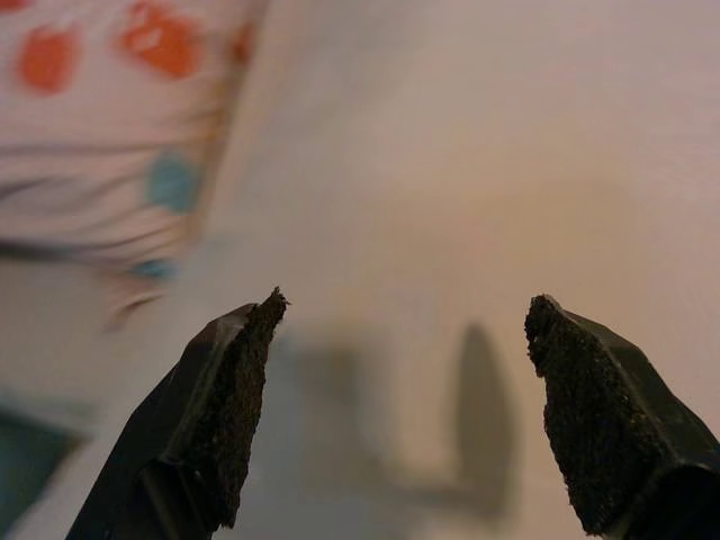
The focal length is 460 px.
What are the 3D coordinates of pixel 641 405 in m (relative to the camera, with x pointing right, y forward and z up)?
(0.043, 0.071, -0.022)

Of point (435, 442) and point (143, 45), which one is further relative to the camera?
point (143, 45)

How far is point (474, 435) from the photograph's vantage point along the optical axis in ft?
0.52

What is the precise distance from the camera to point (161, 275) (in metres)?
0.39

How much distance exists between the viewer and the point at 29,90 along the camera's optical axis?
0.35m

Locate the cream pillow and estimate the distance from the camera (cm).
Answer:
(101, 124), 36.2 cm

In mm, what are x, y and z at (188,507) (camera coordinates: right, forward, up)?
(-27, 71, -38)

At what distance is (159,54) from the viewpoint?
395 mm

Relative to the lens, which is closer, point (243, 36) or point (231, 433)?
point (231, 433)

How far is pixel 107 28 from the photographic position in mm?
378

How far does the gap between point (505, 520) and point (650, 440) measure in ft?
0.33

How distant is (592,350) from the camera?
0.08 m

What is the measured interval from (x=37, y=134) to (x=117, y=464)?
0.37 m

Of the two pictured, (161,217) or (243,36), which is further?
(243,36)

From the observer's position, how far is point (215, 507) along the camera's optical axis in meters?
0.07

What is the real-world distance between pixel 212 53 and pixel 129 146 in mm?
136

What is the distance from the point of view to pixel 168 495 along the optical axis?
2.63 inches

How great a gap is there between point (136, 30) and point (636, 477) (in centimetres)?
45.9
